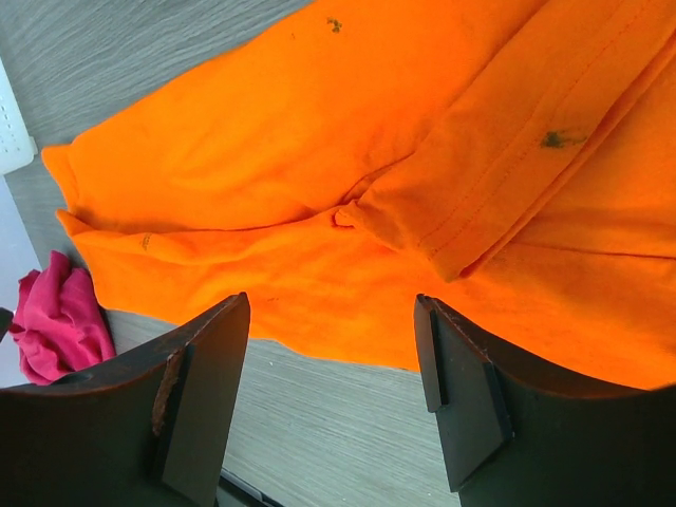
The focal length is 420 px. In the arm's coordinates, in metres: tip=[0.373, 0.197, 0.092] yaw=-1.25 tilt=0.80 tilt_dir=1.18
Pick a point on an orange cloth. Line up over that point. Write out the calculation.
Orange cloth: pixel (383, 143)
Where the gripper would land: (415, 253)
Gap right in the image ≈ -0.020 m
Gap up in the image ≈ 0.049 m
Image right, in the arm's axes = (cos(yaw), sin(yaw)) = (cos(-1.25), sin(-1.25)) = (0.315, -0.949)
Image up, in the arm's axes = (-sin(yaw), cos(yaw)) = (0.949, 0.315)
Move = gap right × image right + gap up × image up = -0.020 × (0.315, -0.949) + 0.049 × (0.949, 0.315) = (0.040, 0.034) m
Target = tip + move = (0.373, 0.197) + (0.040, 0.034) = (0.413, 0.231) m
Length of the move = √(0.040² + 0.034²) = 0.052 m
Lined up before moving (within 0.02 m)? 0.052 ≥ 0.02, so no
